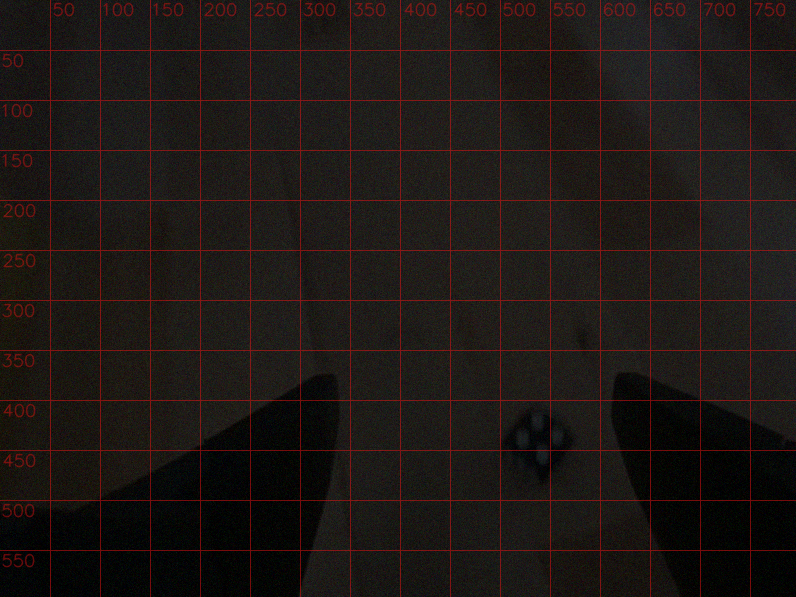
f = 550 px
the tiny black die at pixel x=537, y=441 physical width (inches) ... 0.6
